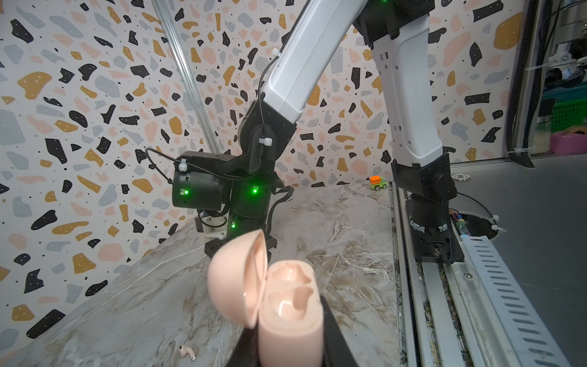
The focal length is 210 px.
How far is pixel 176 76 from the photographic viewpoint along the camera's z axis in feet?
2.655

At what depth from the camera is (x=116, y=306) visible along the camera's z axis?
18.39 inches

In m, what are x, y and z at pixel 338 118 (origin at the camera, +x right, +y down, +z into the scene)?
(0.173, -0.246, 0.720)

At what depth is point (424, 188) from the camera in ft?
1.170

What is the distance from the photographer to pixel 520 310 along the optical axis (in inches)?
10.12

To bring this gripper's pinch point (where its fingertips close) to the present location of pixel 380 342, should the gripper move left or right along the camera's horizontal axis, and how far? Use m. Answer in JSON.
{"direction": "right", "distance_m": 0.121}

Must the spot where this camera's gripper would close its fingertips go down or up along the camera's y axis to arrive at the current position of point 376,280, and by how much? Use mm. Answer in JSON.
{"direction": "down", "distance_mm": 87}

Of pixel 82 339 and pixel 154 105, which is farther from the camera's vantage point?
pixel 154 105

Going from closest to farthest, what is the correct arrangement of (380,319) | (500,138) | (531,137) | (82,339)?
(380,319) → (82,339) → (531,137) → (500,138)

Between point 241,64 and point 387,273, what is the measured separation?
794 millimetres

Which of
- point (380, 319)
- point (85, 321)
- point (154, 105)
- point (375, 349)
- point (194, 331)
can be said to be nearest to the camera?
point (375, 349)

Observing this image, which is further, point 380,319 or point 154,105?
point 154,105

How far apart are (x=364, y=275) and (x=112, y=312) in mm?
544

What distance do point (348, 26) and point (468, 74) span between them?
1.683 ft

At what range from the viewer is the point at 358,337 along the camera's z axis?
28.1 centimetres

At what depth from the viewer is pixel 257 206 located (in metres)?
0.278

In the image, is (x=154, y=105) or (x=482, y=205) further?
(x=154, y=105)

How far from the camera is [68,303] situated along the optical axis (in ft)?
1.679

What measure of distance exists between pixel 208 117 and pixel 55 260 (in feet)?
2.143

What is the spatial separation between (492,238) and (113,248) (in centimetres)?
90.7

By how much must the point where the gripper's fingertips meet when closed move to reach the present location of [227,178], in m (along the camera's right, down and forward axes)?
(-0.078, -0.069, 0.169)

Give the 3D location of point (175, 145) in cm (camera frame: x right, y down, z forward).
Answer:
(-43.9, -17.6, 79.4)

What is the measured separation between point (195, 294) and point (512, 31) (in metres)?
0.920

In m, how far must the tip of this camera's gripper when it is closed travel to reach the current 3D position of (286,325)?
0.036

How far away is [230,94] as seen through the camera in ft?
2.733

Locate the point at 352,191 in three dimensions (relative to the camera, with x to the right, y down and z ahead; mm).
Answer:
(200, -5, 654)

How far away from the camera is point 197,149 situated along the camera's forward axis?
2.901 ft
